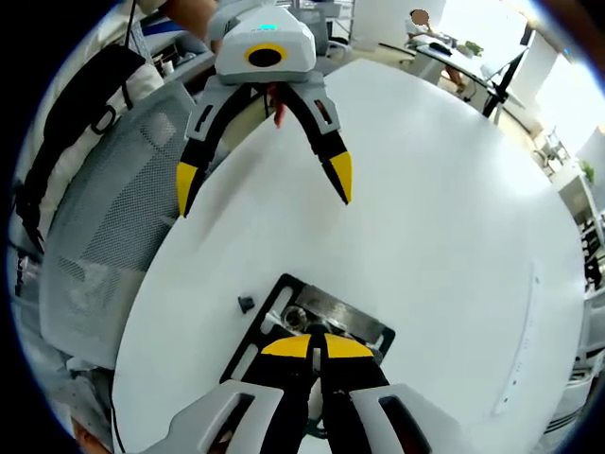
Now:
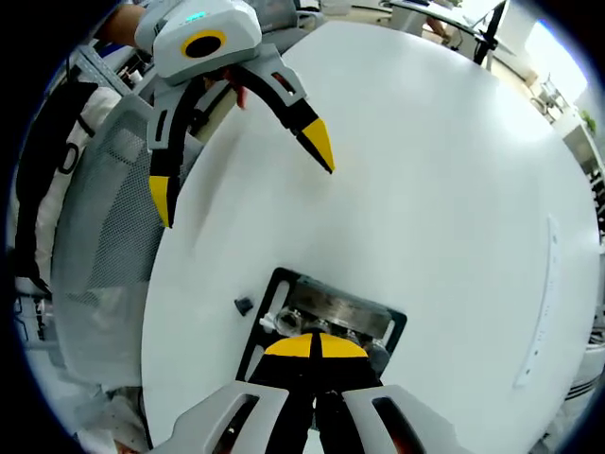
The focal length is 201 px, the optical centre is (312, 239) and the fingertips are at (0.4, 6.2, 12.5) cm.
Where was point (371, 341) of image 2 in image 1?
[365, 344]
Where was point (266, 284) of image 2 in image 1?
[270, 287]
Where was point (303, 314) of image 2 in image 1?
[308, 314]
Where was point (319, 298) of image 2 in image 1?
[323, 301]
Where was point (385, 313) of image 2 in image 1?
[380, 321]
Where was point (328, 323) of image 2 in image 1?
[329, 325]
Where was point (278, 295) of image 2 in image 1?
[281, 298]
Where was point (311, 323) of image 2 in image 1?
[315, 322]
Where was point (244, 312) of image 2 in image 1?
[246, 310]
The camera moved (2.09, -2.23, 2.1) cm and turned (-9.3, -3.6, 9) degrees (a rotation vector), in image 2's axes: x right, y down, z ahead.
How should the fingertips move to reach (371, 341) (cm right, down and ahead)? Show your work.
Match in image 1: (365, 344)
Lens distortion: significant, but it mostly cancels in the depth
Without the rotation = (365, 344) rotated by (9.3, 3.6, -9) degrees = (388, 297)
Shift in y = 297 - 341 = -44 px
Pixels from centre = 297 - 239 = 58 px
Depth = (focal length * move down - pixels from centre * move ahead) / shift = (201 * (-2.23) - 58 * 2.1) / (-44) = (-448.23 - 121.8) / (-44) = -570.03 / (-44) = 13.0 cm
Right of the camera ≈ 4.3 cm
Down from the camera ≈ 7.5 cm
Offset = (right, down, depth) - fingertips = (4.3, 7.5, 13.0) - (0.4, 6.2, 12.5) = (3.9, 1.3, 0.5) cm
Between the fingers? maybe
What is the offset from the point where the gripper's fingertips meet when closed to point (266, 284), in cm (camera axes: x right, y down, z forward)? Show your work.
Match in image 1: (270, 287)
Lens distortion: small
Without the rotation = (270, 287) rotated by (9.3, 3.6, -9) degrees = (289, 258)
Shift in y = 258 - 284 = -26 px
Pixels from centre = 258 - 239 = 19 px
Depth = (focal length * move down - pixels from centre * move ahead) / shift = (201 * (-2.23) - 19 * 2.1) / (-26) = (-448.23 - 39.9) / (-26) = -488.13 / (-26) = 18.8 cm
Right of the camera ≈ -4.5 cm
Down from the camera ≈ 4.3 cm
Offset = (right, down, depth) - fingertips = (-4.5, 4.3, 18.8) - (0.4, 6.2, 12.5) = (-4.9, -1.9, 6.3) cm
Between the fingers? no
